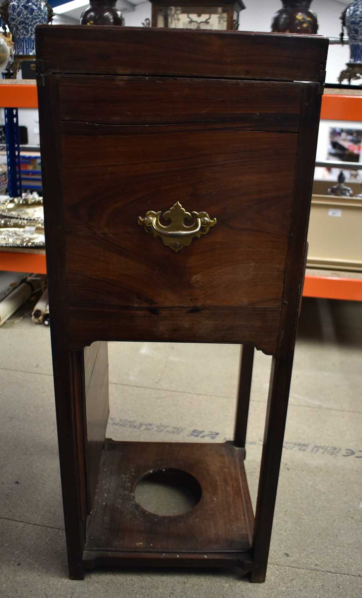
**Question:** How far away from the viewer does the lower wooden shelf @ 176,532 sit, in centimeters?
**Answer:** 151.2 cm from the camera.

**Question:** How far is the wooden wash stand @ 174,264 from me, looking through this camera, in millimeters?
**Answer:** It's roughly 1251 mm from the lens.

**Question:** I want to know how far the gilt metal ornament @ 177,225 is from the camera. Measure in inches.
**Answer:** 48.2 in or so.

